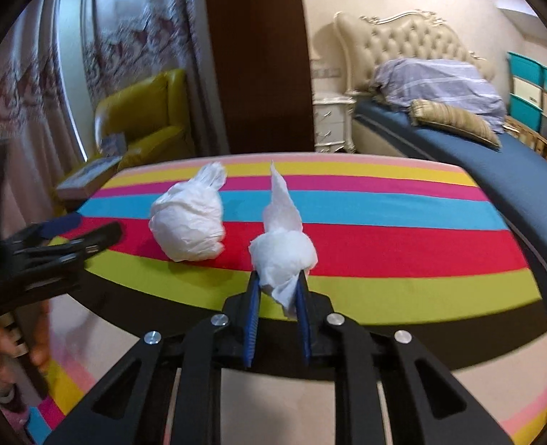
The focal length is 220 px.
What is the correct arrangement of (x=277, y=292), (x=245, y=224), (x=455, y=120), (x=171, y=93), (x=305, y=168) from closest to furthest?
(x=277, y=292) → (x=245, y=224) → (x=305, y=168) → (x=455, y=120) → (x=171, y=93)

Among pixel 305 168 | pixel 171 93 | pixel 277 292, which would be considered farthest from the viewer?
pixel 171 93

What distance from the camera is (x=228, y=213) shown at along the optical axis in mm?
264

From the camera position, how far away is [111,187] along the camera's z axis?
41.4 centimetres

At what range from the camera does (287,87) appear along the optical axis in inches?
21.21

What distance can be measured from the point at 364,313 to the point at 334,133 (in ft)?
4.974

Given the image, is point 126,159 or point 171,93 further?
point 171,93

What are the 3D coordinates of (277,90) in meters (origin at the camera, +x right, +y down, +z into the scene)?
(0.008, -0.369, 0.544)

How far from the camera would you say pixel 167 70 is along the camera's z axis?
124.4 centimetres

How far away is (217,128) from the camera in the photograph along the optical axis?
1.475m

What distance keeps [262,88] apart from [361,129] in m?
1.208

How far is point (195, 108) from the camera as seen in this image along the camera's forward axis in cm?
142.7

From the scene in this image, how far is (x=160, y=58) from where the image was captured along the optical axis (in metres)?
1.182

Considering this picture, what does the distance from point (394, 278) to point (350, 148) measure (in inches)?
61.09

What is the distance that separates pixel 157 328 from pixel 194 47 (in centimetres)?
171.6

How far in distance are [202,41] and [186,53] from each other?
0.206 metres

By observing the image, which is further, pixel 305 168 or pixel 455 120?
pixel 455 120

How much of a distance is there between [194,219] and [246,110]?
1.659ft

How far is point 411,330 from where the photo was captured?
12.6 cm

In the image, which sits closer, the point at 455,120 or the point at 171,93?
the point at 455,120

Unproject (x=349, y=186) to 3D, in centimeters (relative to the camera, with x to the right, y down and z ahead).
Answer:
(10.0, -4.8, 27.7)

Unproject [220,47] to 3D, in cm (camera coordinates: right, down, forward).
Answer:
(-14.8, -47.5, 45.3)

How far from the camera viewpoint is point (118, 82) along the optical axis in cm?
123.2
